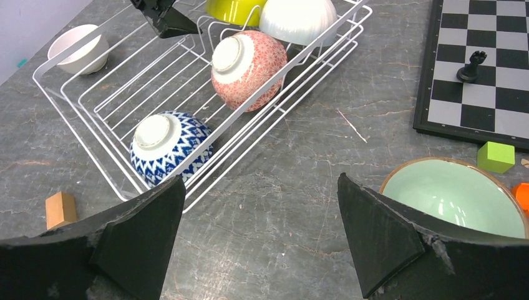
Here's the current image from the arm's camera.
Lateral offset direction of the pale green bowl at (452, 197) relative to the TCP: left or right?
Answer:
Right.
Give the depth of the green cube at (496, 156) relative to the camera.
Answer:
29.6cm.
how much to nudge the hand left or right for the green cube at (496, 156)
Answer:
25.9cm to the right.
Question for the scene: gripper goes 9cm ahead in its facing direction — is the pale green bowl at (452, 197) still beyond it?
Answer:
Nope.
